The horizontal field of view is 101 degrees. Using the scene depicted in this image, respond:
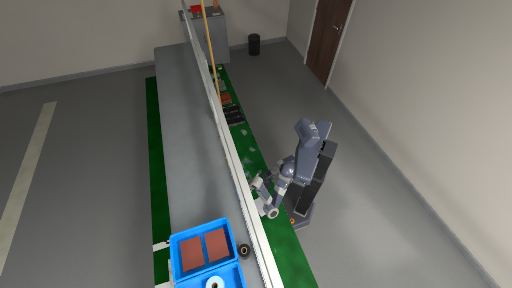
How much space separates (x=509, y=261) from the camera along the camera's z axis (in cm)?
185.4

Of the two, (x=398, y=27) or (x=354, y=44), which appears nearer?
(x=398, y=27)

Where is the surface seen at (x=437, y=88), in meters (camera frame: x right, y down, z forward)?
(1.755, -0.537, 2.043)

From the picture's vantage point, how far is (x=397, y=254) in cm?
223.2

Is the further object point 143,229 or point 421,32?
point 143,229

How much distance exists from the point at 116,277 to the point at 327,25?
4.262m

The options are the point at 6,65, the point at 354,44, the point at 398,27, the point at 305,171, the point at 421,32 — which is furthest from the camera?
the point at 6,65

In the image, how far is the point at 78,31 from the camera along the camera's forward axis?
350.2cm

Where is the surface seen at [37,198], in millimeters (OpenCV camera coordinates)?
(-2698, 673, 2609)

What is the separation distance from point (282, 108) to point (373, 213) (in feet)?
6.553

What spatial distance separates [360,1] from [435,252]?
3.009m

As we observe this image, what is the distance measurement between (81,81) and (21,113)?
3.343ft

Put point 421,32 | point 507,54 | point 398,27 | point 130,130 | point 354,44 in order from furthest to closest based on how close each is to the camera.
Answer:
1. point 130,130
2. point 354,44
3. point 398,27
4. point 421,32
5. point 507,54

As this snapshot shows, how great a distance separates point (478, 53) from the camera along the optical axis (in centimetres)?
168.6

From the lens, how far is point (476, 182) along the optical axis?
6.354ft

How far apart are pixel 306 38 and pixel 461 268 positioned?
12.880 feet

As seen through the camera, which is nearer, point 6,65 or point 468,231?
point 468,231

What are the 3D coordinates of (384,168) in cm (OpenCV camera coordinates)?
(173.4, 33.1, 285.2)

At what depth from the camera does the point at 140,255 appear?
7.320 feet

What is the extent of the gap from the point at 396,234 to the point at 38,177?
14.709 ft

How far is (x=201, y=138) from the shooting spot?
1.706 m

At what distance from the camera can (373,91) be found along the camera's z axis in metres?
2.802

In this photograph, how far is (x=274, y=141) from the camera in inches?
123.15
